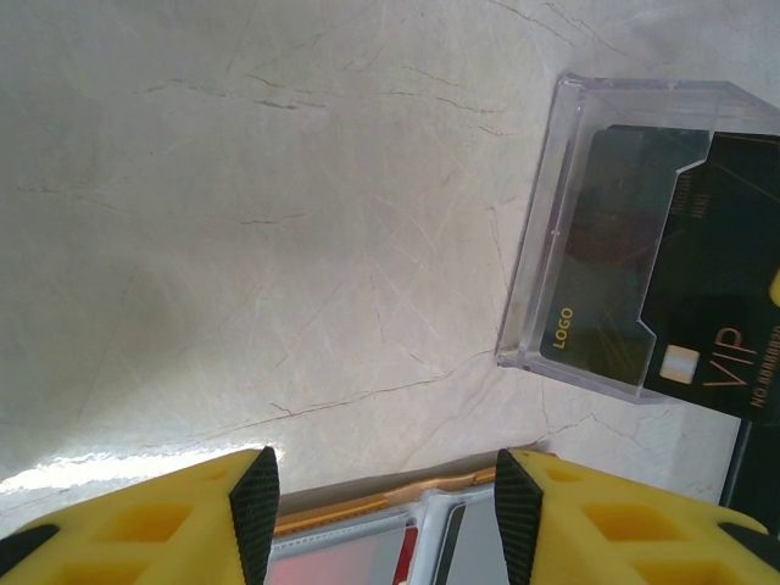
For the black VIP card at (x=689, y=332), what's the left/right correction for the gripper? Tell me briefly. Answer: 0.098 m right or so.
How far forward along the gripper's axis does the black VIP card at (x=689, y=332) sit relative to the gripper's fingertips? Tell me briefly. Answer: About 0.064 m, forward only.
